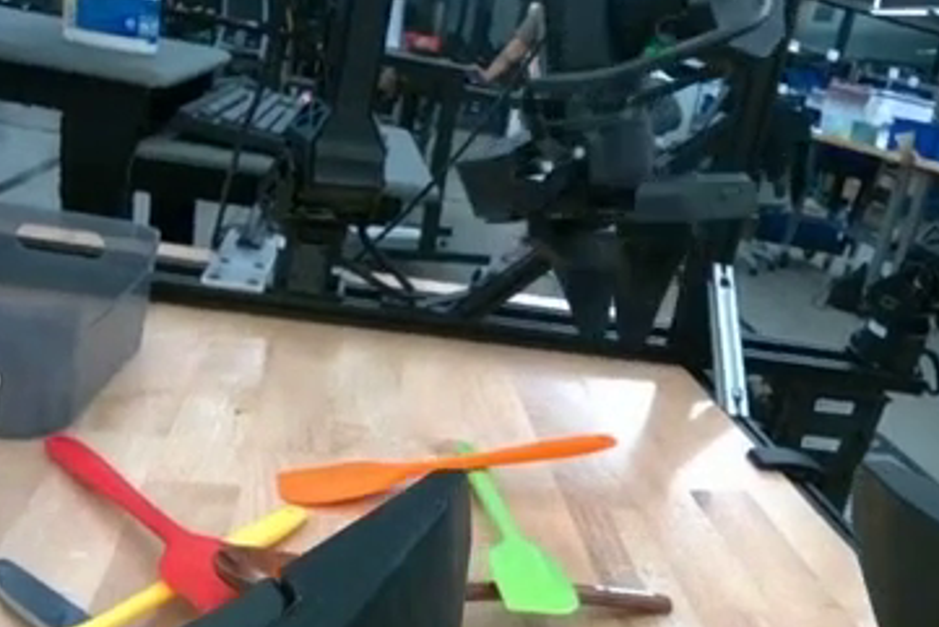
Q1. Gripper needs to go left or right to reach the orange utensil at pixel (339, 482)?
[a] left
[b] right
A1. [a]

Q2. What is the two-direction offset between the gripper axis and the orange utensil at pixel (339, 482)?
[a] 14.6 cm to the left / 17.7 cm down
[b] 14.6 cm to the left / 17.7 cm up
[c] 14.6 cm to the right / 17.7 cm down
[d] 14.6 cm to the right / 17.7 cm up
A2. [a]

